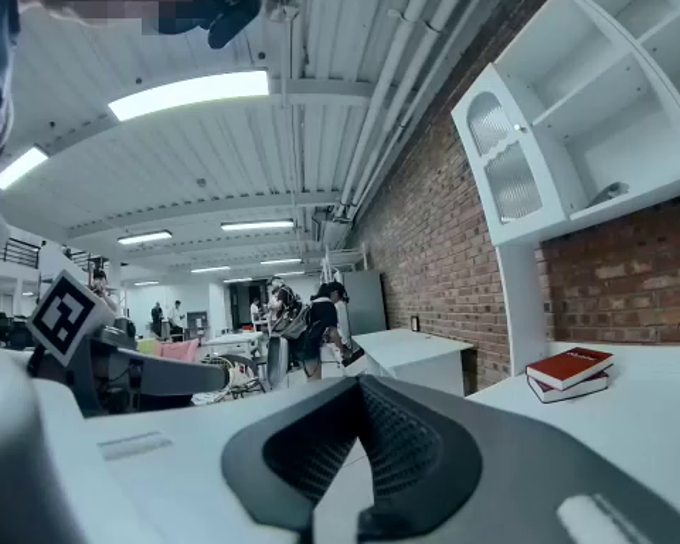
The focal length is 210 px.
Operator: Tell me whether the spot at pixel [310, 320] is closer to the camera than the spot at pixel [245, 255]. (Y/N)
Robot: Y
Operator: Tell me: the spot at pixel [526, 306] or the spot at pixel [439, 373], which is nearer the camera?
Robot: the spot at pixel [526, 306]
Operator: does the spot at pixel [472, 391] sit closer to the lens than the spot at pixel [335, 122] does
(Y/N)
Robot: Y
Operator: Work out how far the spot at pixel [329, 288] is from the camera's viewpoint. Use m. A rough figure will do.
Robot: roughly 2.2 metres
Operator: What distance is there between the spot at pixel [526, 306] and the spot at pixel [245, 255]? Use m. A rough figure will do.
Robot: roughly 4.6 metres
